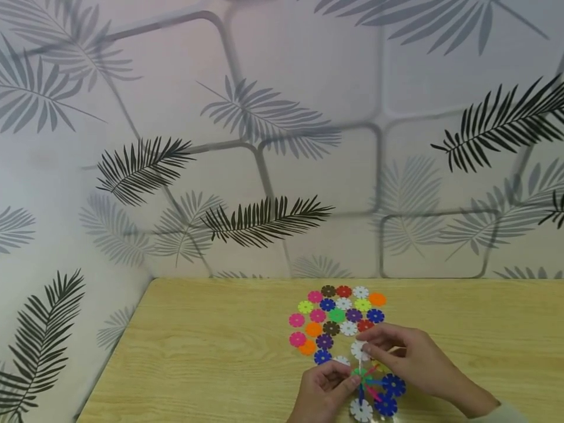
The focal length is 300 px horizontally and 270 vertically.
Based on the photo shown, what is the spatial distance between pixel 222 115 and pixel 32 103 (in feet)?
1.00

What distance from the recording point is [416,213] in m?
0.57

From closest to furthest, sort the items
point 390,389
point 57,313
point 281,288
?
point 390,389 → point 57,313 → point 281,288

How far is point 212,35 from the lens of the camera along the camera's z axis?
391mm

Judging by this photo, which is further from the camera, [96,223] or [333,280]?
[333,280]

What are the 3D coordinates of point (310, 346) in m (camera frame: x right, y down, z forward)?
(0.053, 0.286, 0.587)

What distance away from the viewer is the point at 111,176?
1.826 ft

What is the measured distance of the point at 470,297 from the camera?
2.039 feet

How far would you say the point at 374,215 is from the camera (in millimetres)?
587

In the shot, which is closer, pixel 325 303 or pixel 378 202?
pixel 378 202

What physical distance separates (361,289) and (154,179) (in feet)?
1.62

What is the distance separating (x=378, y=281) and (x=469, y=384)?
294 mm

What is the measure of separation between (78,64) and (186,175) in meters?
0.24

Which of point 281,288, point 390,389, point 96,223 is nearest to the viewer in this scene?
point 390,389

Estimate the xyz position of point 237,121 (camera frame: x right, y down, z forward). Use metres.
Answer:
(-0.071, -0.156, 0.470)

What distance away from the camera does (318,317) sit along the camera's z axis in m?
0.63

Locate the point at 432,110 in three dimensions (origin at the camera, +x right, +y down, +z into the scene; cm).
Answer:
(20.8, -15.6, 44.5)

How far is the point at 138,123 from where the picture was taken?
47.6 cm

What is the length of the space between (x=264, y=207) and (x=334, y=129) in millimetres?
213

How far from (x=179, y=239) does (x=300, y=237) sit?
272 millimetres

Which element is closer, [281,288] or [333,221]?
[333,221]

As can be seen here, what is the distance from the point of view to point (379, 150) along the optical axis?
49.6 cm

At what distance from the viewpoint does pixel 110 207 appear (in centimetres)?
62.0
